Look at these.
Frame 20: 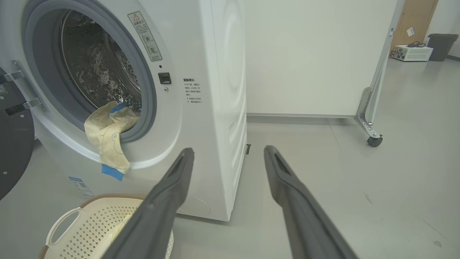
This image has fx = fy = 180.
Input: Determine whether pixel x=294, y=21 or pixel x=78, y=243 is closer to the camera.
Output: Pixel x=78, y=243.
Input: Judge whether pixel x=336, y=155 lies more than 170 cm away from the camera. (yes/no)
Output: No.
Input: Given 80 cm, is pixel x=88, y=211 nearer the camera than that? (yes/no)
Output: Yes.
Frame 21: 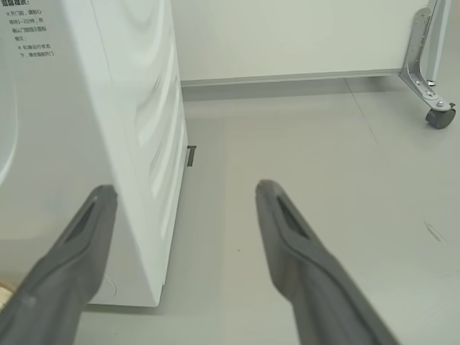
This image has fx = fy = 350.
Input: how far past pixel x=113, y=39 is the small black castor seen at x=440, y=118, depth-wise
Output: About 53.7 cm.
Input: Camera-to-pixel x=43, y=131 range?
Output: About 31.1 cm.
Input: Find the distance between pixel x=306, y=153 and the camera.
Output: About 82.8 cm.
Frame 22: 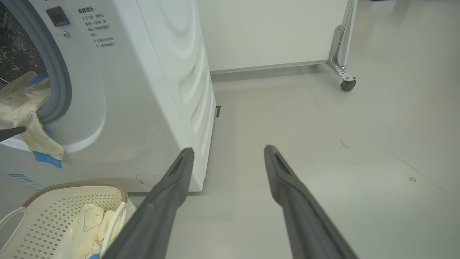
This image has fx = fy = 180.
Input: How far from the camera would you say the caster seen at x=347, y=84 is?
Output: About 77.8 cm.
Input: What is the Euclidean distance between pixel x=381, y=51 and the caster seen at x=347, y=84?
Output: About 52.5 cm.
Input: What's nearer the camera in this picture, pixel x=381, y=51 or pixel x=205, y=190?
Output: Pixel x=205, y=190.
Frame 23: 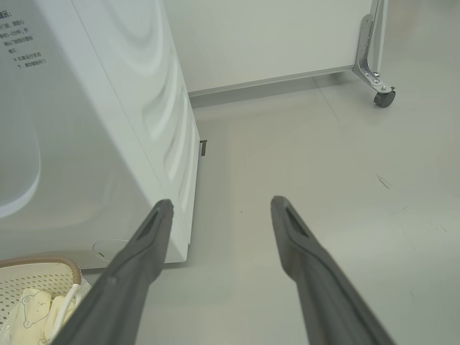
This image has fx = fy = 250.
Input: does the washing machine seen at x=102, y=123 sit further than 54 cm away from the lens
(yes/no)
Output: No.
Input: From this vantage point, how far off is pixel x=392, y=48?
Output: About 107.7 cm.
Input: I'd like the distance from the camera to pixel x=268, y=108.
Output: About 88.1 cm.
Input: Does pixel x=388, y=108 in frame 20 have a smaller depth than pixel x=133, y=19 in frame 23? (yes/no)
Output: No.
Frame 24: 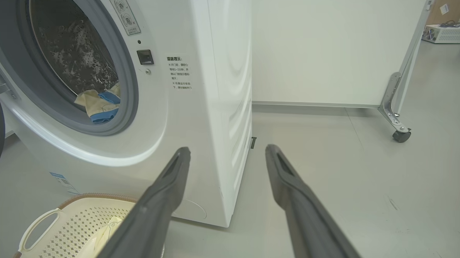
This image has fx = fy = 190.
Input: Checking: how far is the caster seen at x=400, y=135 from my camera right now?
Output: About 73.7 cm.
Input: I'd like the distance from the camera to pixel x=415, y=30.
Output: About 65.2 cm.
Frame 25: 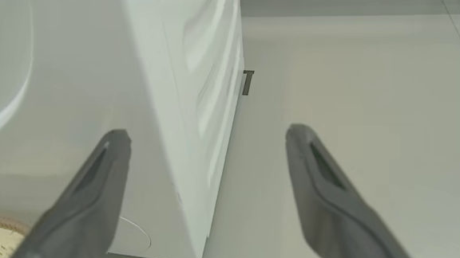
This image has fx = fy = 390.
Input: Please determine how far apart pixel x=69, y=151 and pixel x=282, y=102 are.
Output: About 44.7 cm.
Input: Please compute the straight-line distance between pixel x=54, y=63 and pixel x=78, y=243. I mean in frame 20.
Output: About 49.1 cm.
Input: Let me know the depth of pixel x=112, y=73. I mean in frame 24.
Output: About 55.1 cm.
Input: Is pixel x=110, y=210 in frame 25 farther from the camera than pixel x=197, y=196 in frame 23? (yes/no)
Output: No.
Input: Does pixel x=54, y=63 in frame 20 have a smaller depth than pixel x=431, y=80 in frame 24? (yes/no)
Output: Yes.
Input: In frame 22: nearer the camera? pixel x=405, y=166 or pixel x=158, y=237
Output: Pixel x=158, y=237.
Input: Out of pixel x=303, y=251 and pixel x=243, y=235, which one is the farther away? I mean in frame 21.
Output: Pixel x=243, y=235.
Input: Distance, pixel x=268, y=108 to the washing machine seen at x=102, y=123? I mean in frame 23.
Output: About 69.9 cm.
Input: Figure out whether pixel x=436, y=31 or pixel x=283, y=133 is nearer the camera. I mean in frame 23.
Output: Pixel x=283, y=133.
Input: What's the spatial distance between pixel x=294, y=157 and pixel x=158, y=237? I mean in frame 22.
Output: About 55.9 cm.
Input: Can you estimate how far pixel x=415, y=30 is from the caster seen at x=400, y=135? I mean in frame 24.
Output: About 39.4 cm.
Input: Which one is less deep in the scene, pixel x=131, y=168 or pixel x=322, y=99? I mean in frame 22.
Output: Pixel x=131, y=168.
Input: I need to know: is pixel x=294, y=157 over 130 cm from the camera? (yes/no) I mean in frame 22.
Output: No.
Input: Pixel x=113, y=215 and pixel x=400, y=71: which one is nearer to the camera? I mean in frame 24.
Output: Pixel x=113, y=215.
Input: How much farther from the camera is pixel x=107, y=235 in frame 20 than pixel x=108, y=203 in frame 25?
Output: 45.2 cm.
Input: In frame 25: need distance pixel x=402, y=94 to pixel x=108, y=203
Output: About 72.6 cm.
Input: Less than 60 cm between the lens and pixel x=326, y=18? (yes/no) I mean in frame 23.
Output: No.
